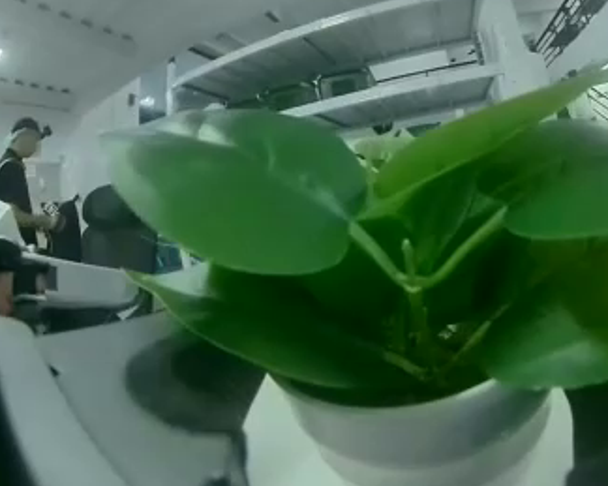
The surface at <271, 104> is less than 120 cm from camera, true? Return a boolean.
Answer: false
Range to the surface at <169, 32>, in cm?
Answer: The surface at <169, 32> sits about 238.8 cm away.
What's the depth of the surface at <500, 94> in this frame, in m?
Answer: 1.085 m from the camera.
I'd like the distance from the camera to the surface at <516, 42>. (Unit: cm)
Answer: 97.8 cm or so.
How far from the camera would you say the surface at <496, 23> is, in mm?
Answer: 735 mm from the camera.
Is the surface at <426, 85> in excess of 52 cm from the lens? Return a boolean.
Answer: true
